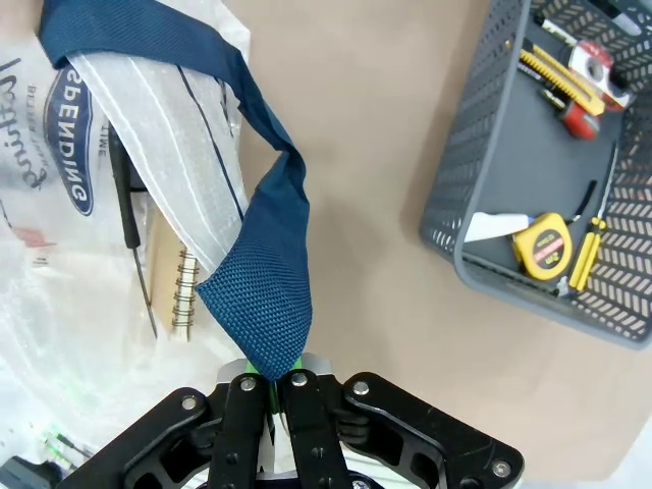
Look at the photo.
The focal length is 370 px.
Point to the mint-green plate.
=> No mint-green plate in this image
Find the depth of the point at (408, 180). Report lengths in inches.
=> Approx. 13.1 inches
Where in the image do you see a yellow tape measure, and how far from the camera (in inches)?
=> (537, 249), 12.2 inches
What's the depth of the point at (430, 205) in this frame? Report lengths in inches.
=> Approx. 12.3 inches
